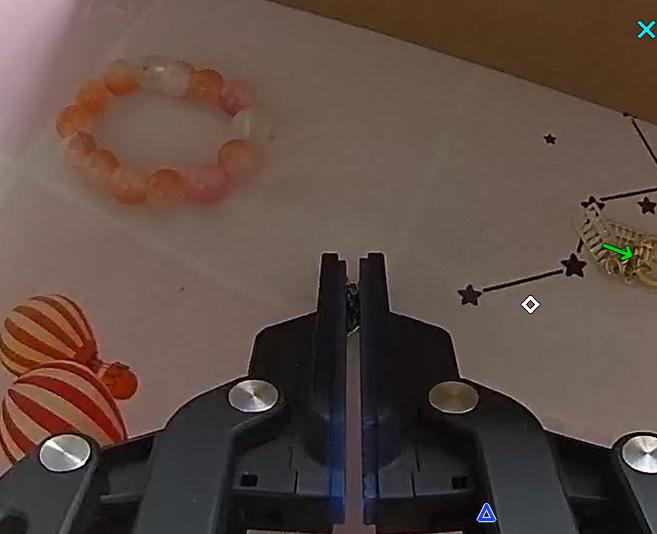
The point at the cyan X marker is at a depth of 15 centimeters.
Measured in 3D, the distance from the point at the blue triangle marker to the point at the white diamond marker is 9 centimeters.
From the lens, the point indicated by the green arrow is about 15 centimeters away.
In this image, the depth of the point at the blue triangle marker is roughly 7 centimeters.
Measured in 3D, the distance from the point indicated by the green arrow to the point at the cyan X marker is 6 centimeters.
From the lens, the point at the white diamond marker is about 15 centimeters away.
